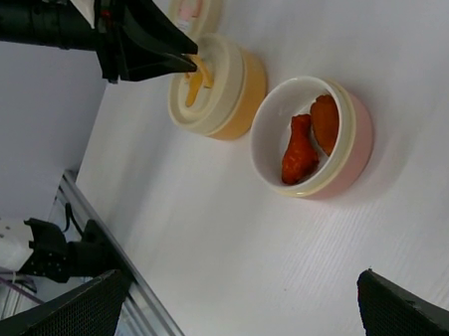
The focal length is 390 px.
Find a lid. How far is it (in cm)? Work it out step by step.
Pixel: (200, 108)
Opposite edges: (186, 128), (230, 40)
Size in pixels = sqrt((230 - 186)^2 + (128 - 40)^2) = 98 px
Physical size: about 11.1 cm
Depth = focal length * physical size / size in pixels = 390 * 11.1 / 98 = 44.2 cm
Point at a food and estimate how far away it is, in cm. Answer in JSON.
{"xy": [300, 163], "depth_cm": 37.6}
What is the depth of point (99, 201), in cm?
76.3
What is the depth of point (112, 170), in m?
0.73
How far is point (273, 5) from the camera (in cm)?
47.6
